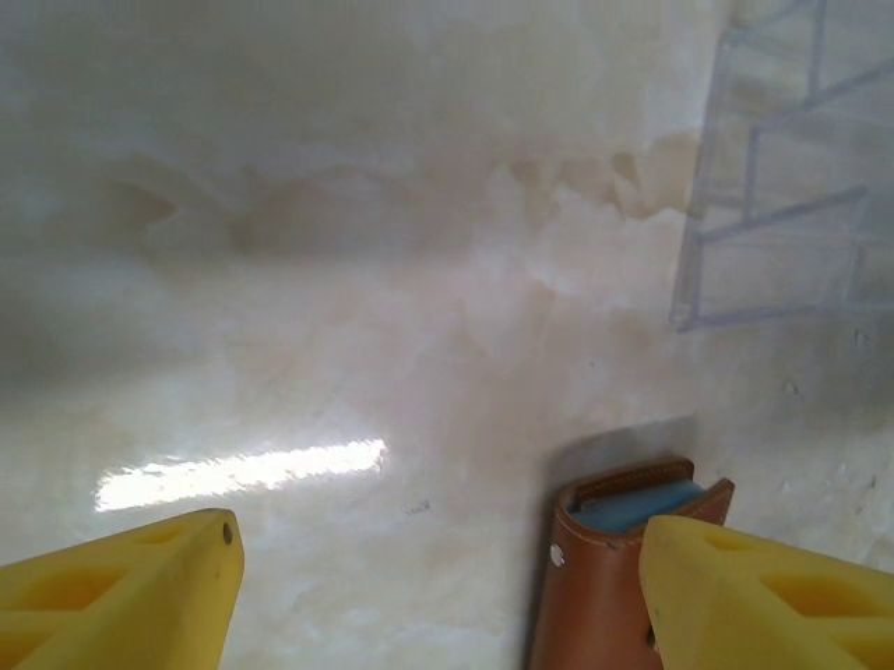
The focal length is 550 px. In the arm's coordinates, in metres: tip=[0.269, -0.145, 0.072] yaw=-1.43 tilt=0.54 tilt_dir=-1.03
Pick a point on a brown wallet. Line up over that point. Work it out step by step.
Brown wallet: pixel (594, 627)
Going straight down, the gripper lands at: (332, 418)
Gap right in the picture: about 0.075 m
Gap up in the picture: about -0.077 m
Picture right, in the arm's axes = (cos(yaw), sin(yaw)) = (cos(-1.43), sin(-1.43)) = (0.140, -0.990)
Picture up, in the arm's axes = (-sin(yaw), cos(yaw)) = (0.990, 0.140)
Move = gap right * picture right + gap up * picture up = 0.075 * (0.140, -0.990) + (-0.077) * (0.990, 0.140) = (-0.066, -0.085) m
New position = tip + move = (0.269, -0.145) + (-0.066, -0.085) = (0.203, -0.230) m
Distance to move = sqrt((-0.066)^2 + (-0.085)^2) = 0.108 m
Lined up before moving (within 0.02 m)? 0.108 >= 0.02, so no
